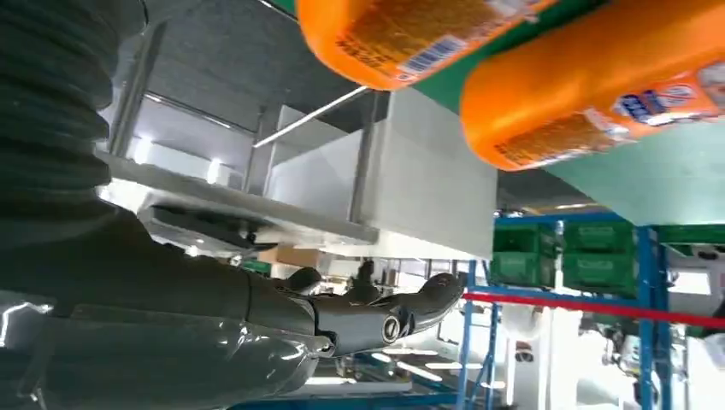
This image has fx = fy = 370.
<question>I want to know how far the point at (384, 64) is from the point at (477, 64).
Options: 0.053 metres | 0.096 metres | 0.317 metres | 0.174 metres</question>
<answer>0.096 metres</answer>
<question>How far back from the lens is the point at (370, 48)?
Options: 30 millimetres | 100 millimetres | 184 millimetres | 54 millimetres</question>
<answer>184 millimetres</answer>
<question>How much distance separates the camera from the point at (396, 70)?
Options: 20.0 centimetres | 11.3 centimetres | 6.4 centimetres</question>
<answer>20.0 centimetres</answer>
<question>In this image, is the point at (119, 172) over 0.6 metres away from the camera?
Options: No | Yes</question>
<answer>Yes</answer>
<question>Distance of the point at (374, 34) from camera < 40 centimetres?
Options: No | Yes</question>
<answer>Yes</answer>
